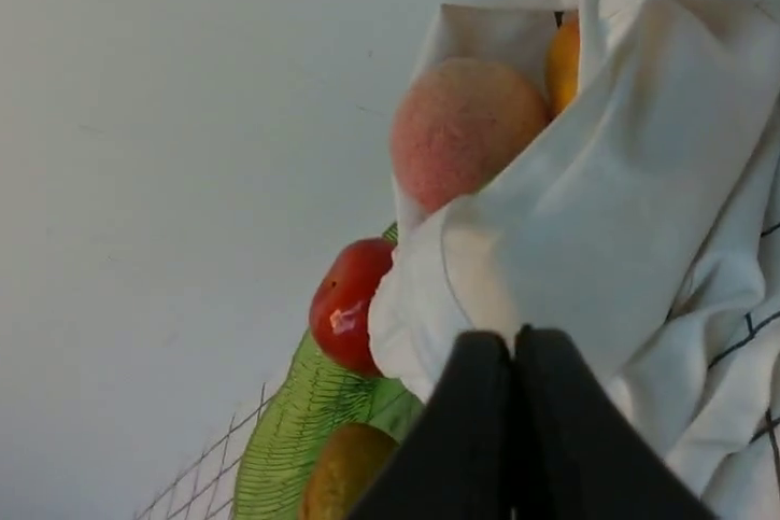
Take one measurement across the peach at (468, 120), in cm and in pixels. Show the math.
Actual size ~ 7.3 cm
Edges: (393, 168), (530, 81)
Size in pixels = sqrt((530 - 393)**2 + (168 - 81)**2) = 162 px
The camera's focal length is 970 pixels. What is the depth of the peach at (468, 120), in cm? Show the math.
Depth = focal length * actual size / size in pixels = 970 * 7.3 / 162 = 43.7 cm
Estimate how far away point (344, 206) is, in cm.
71.6
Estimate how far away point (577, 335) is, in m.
0.345
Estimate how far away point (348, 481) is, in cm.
50.2
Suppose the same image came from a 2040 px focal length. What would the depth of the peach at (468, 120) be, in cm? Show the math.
Depth = focal length * actual size / size in pixels = 2040 * 7.3 / 162 = 91.9 cm
